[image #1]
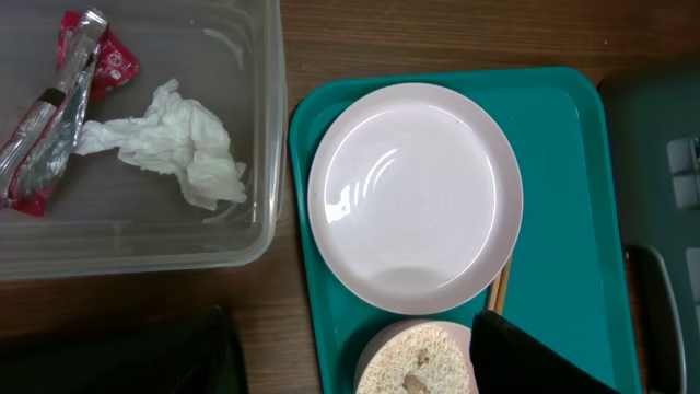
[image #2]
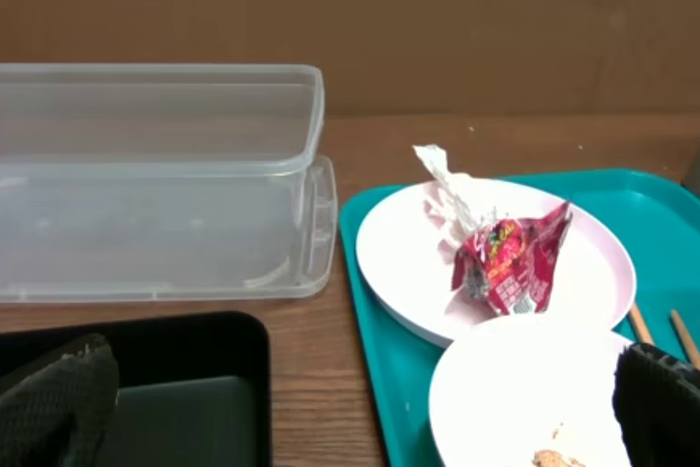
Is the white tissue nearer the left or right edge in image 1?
left
